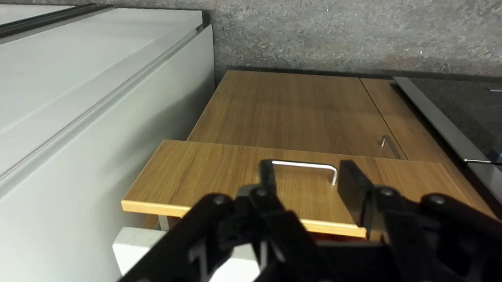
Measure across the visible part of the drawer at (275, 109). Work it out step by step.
Real size ~ 44.8 cm
Edges: (208, 104), (383, 118)
Size in pixels = sqrt((383 - 208)**2 + (118 - 104)**2) = 176 px
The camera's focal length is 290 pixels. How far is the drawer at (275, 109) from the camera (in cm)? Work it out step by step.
Depth = focal length * real size / size in pixels = 290 * 44.8 / 176 = 73.8 cm
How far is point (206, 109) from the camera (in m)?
0.736
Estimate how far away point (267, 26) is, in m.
1.026
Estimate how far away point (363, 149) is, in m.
0.600
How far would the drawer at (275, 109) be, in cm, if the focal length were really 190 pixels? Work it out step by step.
Depth = focal length * real size / size in pixels = 190 * 44.8 / 176 = 48.4 cm
